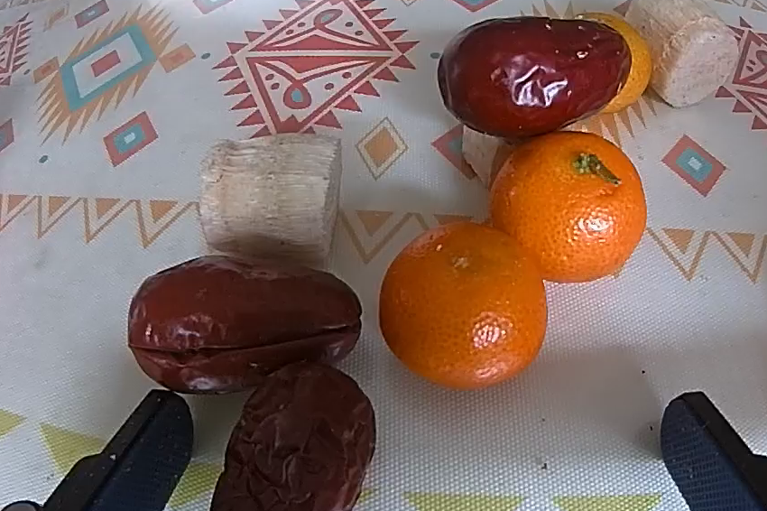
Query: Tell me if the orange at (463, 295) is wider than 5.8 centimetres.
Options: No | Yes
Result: No
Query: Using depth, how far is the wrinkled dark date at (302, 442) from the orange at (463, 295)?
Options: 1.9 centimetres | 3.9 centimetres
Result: 3.9 centimetres
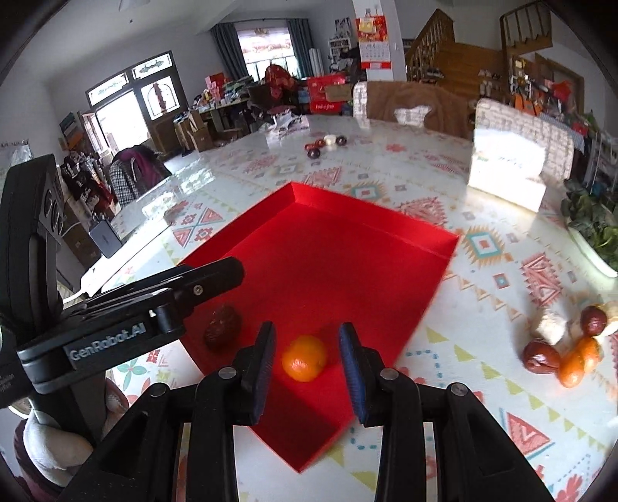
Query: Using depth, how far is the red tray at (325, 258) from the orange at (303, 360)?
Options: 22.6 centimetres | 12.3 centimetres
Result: 12.3 centimetres
